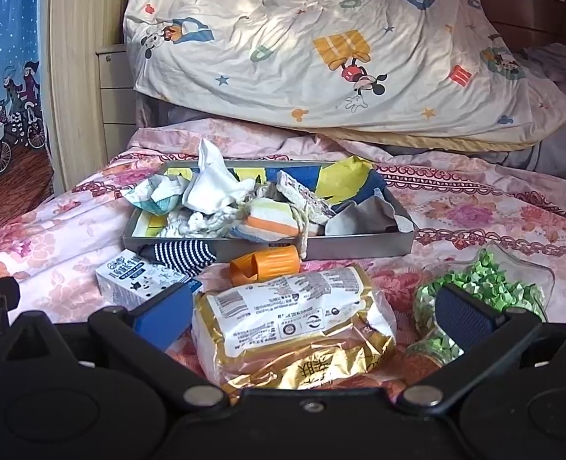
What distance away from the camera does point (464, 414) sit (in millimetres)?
51

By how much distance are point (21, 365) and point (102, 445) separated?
31 millimetres

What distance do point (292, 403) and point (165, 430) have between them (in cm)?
2.2

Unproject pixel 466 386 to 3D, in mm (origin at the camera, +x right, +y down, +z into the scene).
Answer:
(33, 29, 58)

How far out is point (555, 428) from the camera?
42mm

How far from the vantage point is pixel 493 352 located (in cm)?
6.6

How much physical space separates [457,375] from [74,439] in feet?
0.226

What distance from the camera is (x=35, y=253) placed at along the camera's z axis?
17.79 inches

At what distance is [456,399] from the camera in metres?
0.056

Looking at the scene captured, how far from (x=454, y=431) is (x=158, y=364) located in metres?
0.056

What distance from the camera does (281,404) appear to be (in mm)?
59

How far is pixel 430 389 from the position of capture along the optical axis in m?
0.059

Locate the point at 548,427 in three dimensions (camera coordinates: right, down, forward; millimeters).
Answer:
(41, 33, 42)

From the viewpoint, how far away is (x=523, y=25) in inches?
39.71

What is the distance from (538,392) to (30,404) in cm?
9.1

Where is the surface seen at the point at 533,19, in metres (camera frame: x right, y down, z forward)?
(0.919, -0.785, 0.991)

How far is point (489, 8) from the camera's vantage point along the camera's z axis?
101.5 cm

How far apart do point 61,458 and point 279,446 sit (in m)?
0.035
